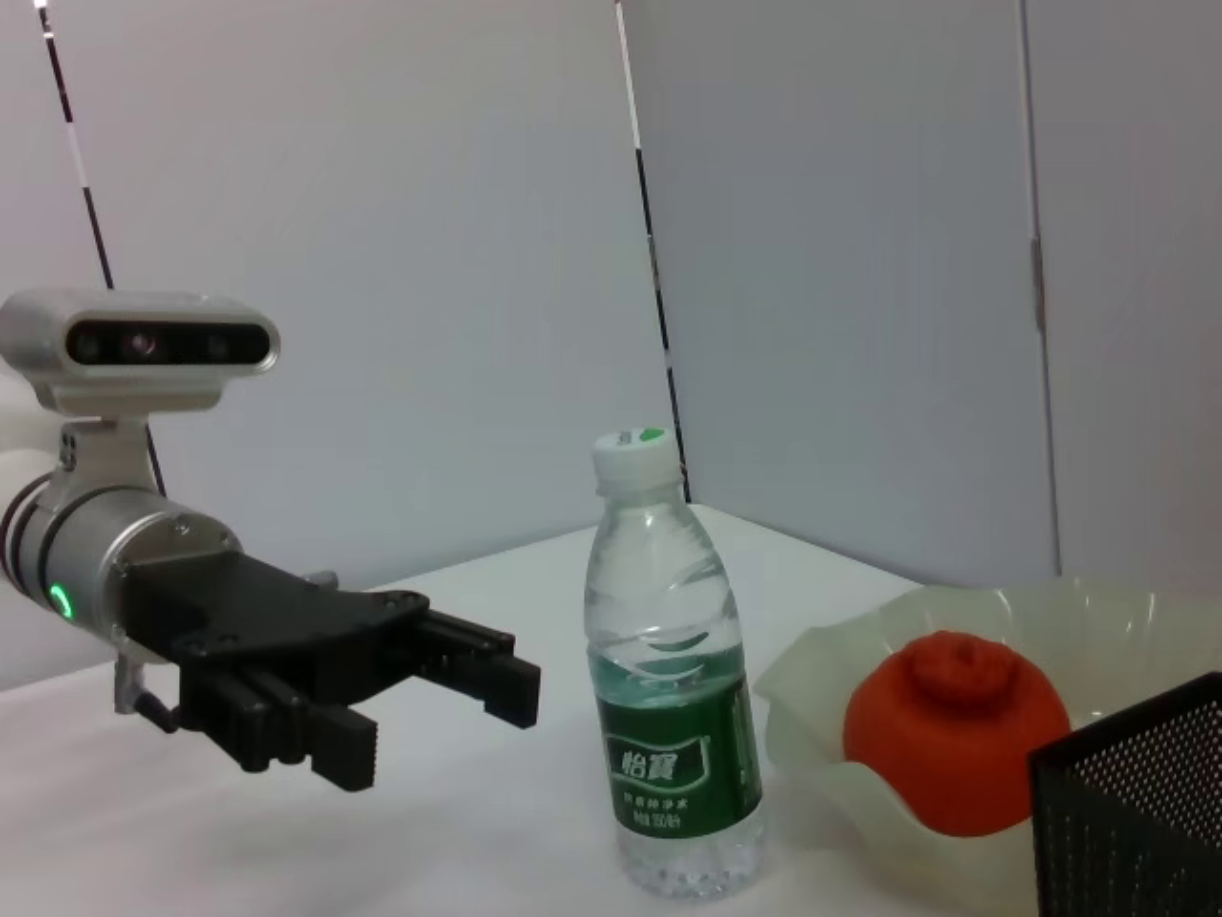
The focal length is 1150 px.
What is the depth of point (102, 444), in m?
0.45
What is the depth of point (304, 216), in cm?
83.9
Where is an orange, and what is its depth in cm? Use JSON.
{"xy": [953, 726], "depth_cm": 45.2}
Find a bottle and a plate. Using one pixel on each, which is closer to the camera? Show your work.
Bottle: at (669, 705), depth ~ 42.4 cm
Plate: at (1106, 629), depth ~ 52.7 cm
Comparison: 42.4 < 52.7
Answer: bottle
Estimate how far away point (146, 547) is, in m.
0.43
